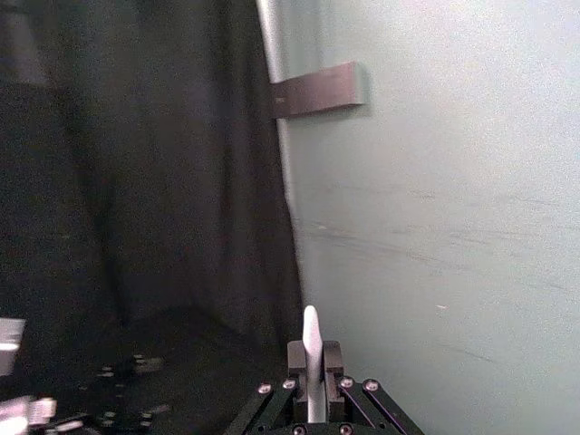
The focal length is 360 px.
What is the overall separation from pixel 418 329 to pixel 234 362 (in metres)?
0.413

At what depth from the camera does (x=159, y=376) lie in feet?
2.212

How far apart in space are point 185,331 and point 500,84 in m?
0.806

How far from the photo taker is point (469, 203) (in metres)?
0.661

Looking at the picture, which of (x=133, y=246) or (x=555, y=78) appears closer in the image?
(x=555, y=78)

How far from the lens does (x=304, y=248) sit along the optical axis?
101.2 centimetres

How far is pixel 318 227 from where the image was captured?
954 millimetres

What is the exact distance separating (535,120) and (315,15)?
513mm

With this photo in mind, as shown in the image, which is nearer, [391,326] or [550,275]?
[550,275]

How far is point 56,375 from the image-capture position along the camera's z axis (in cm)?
71.9

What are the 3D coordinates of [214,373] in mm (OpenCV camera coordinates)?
(-141, 291, 664)

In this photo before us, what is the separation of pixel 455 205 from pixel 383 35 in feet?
1.196

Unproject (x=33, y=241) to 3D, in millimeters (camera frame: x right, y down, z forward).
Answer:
(-537, 50, 743)

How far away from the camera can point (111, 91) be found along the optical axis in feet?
2.555

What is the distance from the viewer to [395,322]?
2.755ft

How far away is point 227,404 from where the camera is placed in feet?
1.914

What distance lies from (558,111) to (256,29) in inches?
26.85

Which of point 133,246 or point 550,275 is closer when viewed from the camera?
point 550,275

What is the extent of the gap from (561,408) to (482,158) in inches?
18.31

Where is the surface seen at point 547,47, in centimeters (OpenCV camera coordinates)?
(38.9, -25.7, 53.4)

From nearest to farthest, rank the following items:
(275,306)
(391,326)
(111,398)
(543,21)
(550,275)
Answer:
(111,398)
(543,21)
(550,275)
(391,326)
(275,306)

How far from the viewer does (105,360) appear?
751mm

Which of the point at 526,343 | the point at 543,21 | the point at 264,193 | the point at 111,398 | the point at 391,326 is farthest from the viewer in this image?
the point at 264,193
